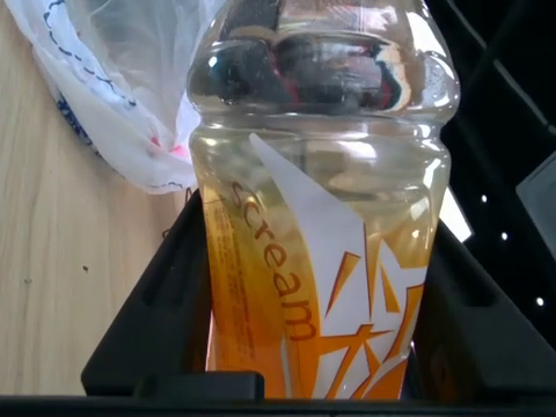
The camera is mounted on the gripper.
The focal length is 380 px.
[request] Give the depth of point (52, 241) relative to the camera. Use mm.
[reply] 231 mm
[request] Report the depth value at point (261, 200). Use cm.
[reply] 7.8 cm
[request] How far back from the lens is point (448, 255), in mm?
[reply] 95 mm
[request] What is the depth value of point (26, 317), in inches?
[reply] 7.4 in
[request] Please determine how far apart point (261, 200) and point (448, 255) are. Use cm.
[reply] 5.1 cm
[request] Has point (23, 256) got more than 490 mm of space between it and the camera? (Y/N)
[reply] N
